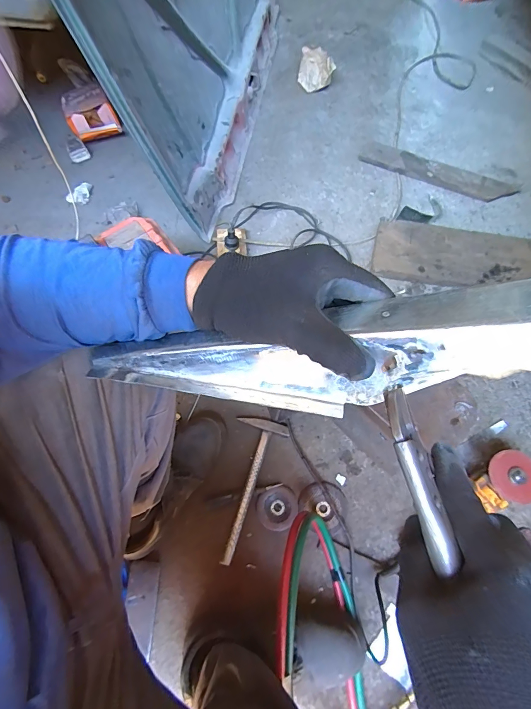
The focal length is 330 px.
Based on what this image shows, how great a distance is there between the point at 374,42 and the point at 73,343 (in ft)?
5.409

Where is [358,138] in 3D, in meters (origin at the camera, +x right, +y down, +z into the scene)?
(0.307, -0.709, 1.089)

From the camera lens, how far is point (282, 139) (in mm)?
1112

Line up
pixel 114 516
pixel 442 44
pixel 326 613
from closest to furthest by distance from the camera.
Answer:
pixel 114 516, pixel 326 613, pixel 442 44

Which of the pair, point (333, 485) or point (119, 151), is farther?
point (119, 151)

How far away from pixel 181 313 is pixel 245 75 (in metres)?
1.190

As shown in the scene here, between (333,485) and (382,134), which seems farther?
(382,134)

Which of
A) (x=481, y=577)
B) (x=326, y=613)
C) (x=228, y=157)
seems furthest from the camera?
(x=228, y=157)

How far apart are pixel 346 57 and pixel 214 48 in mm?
647

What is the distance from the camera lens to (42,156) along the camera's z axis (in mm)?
1145

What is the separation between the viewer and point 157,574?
649 mm

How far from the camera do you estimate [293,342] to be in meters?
0.234

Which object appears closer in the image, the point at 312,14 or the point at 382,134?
the point at 382,134

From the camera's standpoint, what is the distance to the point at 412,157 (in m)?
1.001

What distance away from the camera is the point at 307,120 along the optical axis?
1137 mm

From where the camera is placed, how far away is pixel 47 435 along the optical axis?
1.111 ft

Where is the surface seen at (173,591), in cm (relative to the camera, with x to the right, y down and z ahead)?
(-17.9, 46.2, 64.5)

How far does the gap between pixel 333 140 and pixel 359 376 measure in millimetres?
1123

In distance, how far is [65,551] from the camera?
1.038ft

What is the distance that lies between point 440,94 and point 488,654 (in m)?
1.525

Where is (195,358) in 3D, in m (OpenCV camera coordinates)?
(-0.061, 0.004, 0.288)

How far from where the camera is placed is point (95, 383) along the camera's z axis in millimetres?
352

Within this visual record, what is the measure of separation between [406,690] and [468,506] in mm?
598
